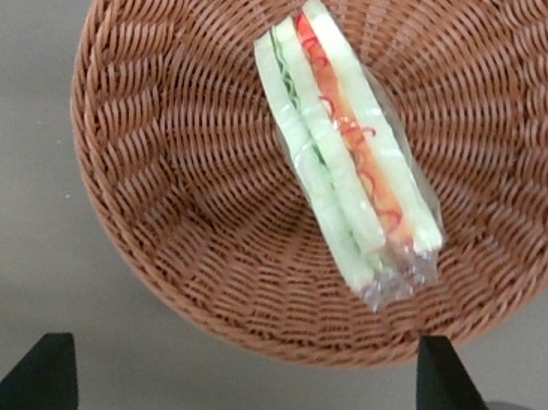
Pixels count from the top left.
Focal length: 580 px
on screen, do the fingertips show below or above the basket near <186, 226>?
below
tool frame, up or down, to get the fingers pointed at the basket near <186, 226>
down
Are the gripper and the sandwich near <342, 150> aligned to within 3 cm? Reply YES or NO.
NO
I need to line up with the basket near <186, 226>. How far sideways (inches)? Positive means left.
2.2
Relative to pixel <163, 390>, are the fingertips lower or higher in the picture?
higher
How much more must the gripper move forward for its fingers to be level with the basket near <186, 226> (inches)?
8.1
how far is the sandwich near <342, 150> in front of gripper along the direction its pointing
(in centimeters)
11.5
